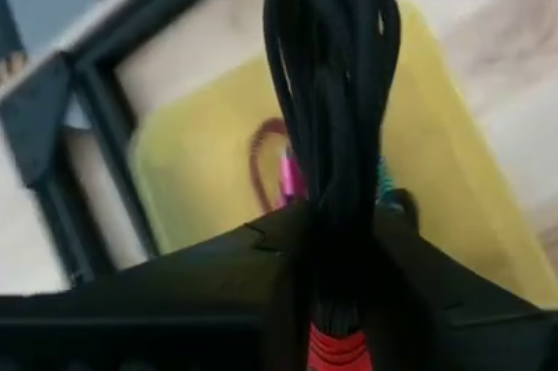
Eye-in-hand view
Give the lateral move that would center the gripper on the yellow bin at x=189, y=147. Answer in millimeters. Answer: left 68
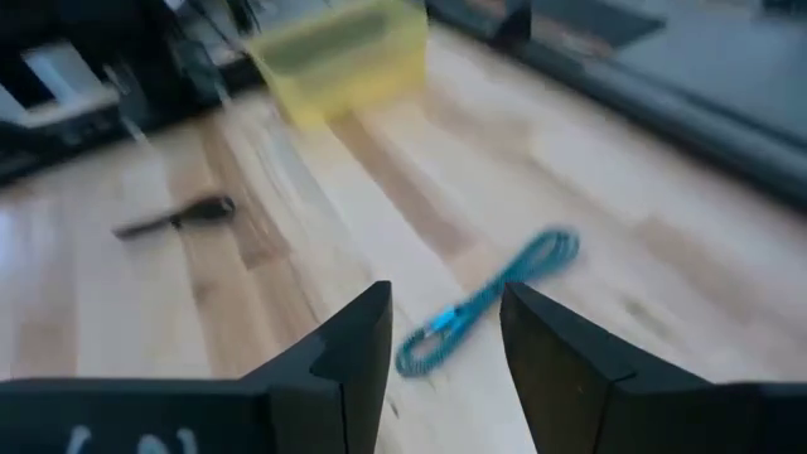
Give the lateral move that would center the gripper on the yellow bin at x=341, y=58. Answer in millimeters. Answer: left 83
